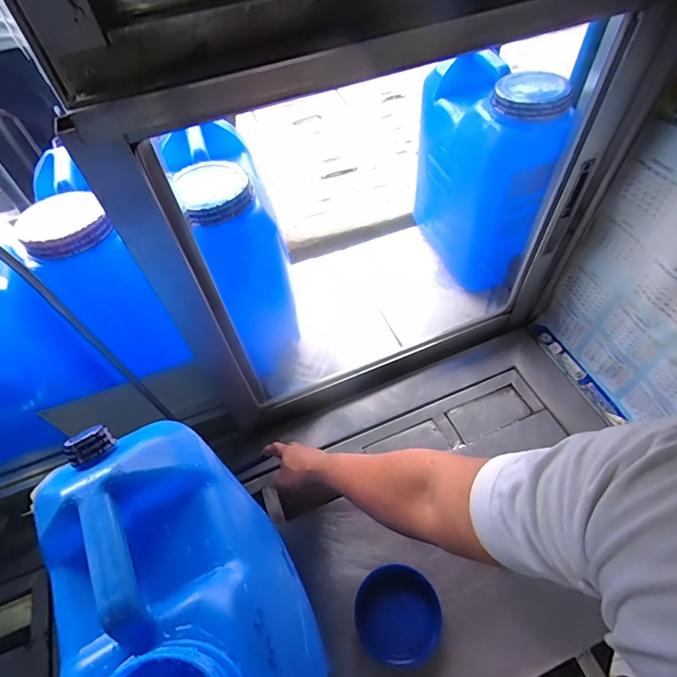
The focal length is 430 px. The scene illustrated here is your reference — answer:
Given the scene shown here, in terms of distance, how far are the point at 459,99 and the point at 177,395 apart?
0.839 m

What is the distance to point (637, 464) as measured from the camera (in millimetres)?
250

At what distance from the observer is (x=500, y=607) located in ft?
2.162

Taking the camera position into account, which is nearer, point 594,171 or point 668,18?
point 668,18

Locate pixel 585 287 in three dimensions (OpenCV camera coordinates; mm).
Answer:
(478, -99, 826)

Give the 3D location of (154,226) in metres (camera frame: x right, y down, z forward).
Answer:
(-0.193, -0.117, 0.446)

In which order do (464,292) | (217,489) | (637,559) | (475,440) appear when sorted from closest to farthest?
(637,559) < (217,489) < (475,440) < (464,292)

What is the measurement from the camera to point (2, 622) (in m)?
0.726

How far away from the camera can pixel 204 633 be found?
1.045 feet

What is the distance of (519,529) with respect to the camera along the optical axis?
0.326m

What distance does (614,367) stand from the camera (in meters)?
0.826

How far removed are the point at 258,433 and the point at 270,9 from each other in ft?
2.288

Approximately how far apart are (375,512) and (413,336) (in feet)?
1.655

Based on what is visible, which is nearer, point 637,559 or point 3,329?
point 637,559

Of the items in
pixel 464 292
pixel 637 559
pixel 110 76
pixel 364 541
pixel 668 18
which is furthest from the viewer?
pixel 464 292

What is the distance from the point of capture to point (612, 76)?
558 millimetres

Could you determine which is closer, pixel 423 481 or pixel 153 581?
pixel 153 581

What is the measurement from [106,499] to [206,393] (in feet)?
1.249

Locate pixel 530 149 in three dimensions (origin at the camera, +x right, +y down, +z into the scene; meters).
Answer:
(0.340, -0.335, 0.757)

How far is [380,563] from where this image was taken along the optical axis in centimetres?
70.0

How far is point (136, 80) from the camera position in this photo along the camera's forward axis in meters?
0.363

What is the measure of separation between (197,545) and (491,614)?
50.9 centimetres

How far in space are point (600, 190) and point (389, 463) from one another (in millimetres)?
591
